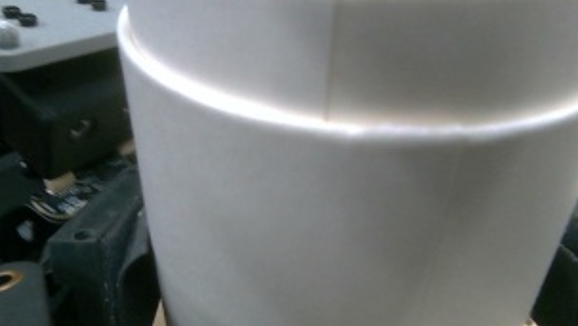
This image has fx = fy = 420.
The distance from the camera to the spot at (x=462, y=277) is 0.051 m.
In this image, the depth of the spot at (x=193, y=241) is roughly 0.055 m.
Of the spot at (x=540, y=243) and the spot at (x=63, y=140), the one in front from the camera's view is the spot at (x=540, y=243).
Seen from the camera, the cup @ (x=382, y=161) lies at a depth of 0.041 m.
